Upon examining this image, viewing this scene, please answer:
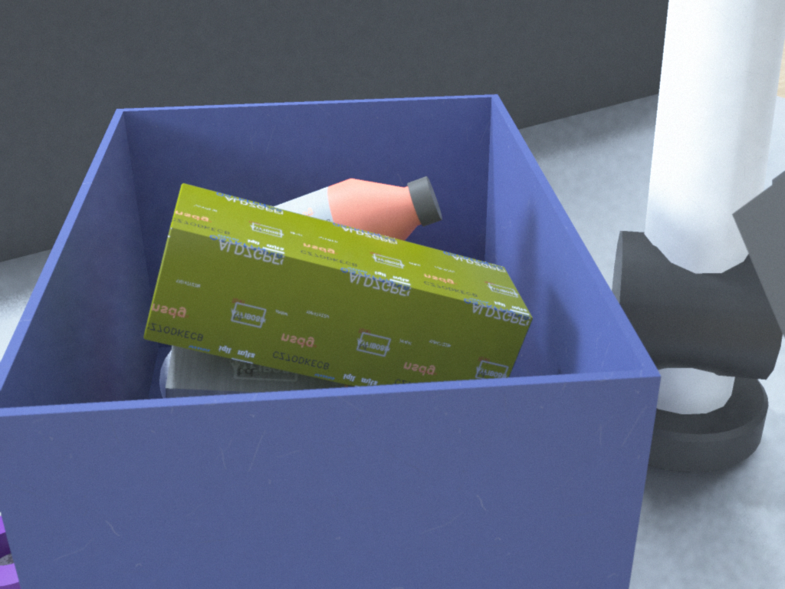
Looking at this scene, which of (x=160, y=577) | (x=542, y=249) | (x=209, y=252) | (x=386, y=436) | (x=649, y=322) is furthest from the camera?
(x=649, y=322)

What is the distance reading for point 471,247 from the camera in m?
0.848

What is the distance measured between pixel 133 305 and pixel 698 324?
0.419 metres

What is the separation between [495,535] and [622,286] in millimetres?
260

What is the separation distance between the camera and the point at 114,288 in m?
0.694

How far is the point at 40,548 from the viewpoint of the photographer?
45.8 centimetres

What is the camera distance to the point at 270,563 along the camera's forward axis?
1.562 ft

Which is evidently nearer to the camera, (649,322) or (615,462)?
(615,462)

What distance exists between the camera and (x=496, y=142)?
2.536 ft

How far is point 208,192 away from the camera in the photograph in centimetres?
56.5

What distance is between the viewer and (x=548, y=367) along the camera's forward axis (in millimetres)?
636

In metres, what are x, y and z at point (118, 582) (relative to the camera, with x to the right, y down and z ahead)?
(-0.132, 0.138, 0.473)

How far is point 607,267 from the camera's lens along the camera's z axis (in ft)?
3.273

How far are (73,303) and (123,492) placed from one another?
16.6 cm

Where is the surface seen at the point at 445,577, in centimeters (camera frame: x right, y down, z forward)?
(2.7, 14.1, 49.2)

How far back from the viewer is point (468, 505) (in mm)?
470

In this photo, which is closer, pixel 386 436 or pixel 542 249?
pixel 386 436

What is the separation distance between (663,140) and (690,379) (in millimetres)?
172

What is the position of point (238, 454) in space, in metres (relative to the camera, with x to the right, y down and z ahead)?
(-0.069, 0.072, 0.442)

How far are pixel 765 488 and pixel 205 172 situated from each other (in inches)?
19.19

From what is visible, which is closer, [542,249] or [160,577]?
[160,577]

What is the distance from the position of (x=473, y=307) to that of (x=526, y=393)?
0.349ft

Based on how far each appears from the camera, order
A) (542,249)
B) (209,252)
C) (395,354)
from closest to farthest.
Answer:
(209,252) < (395,354) < (542,249)
